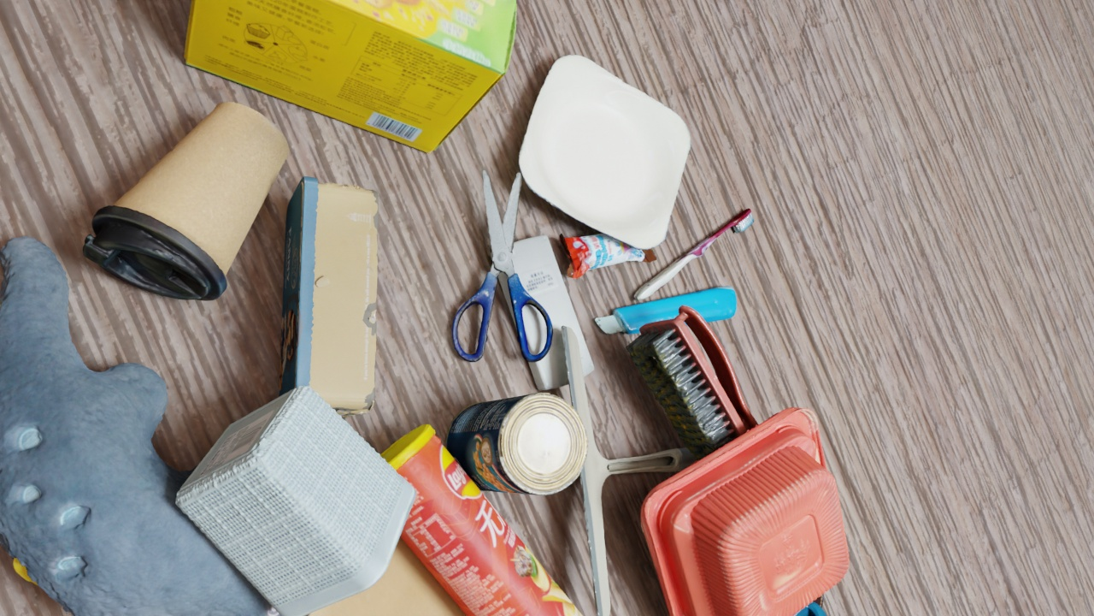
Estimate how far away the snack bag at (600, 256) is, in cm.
73.9
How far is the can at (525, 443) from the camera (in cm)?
61.6
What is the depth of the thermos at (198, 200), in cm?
55.3
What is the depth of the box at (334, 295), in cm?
58.1
